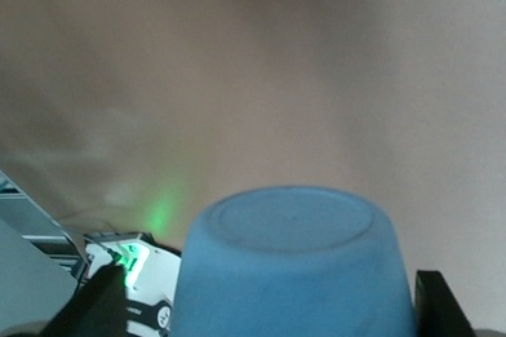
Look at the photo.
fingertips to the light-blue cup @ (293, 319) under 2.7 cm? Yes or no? No.
